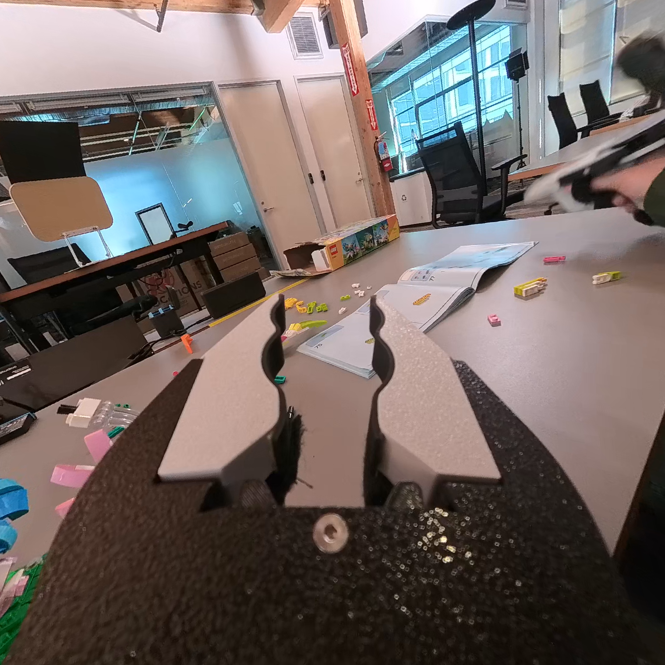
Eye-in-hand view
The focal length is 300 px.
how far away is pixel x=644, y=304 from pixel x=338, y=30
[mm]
4244mm
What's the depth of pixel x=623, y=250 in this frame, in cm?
35.5cm
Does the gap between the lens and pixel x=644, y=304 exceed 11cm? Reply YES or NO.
YES
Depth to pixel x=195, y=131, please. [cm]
354.5cm
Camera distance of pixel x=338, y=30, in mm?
3076mm
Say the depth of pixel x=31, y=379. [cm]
51.4cm
